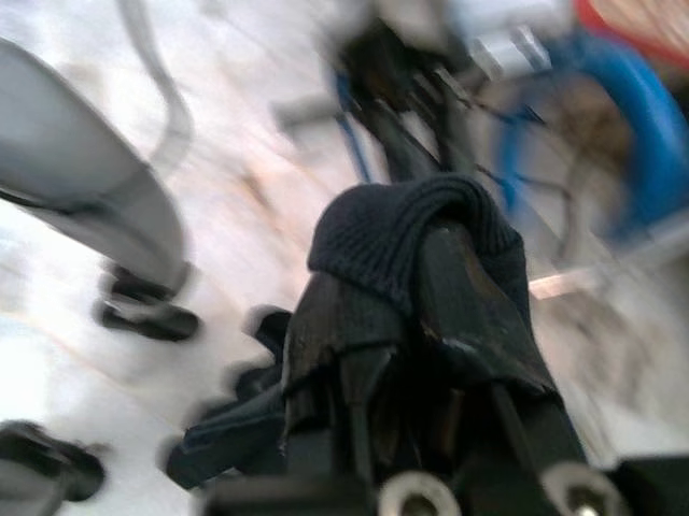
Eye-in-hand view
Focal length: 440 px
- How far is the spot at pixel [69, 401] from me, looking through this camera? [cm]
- 73.9 cm
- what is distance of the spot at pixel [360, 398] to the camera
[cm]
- 8.2 cm
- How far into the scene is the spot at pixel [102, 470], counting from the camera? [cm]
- 69.9 cm
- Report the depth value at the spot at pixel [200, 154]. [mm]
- 997 mm
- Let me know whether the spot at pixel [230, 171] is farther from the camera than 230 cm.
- no
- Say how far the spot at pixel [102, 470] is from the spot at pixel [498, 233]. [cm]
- 82.6 cm
